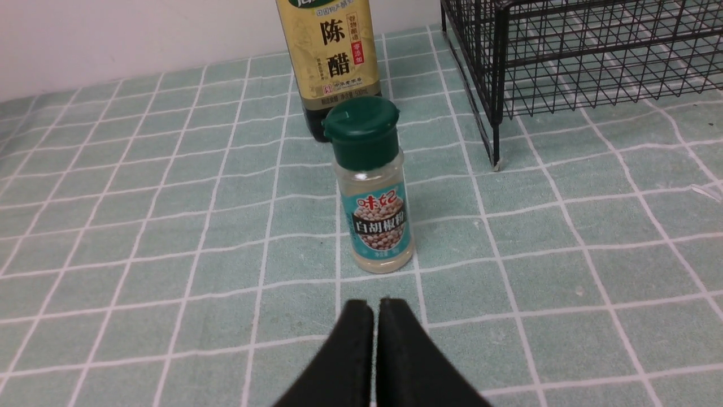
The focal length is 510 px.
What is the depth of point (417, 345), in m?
0.09
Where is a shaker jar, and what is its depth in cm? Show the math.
Location: (373, 186)
Edges: (339, 188), (404, 181)
Apparent size = sqrt((404 - 339)^2 + (188 - 181)^2) = 65 px
Physical size ≈ 3.5 cm
Distance from the camera = focal length * physical size / apparent size = 510 * 3.5 / 65 = 27.5 cm
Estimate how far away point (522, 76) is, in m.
0.45
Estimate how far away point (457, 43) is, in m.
0.51
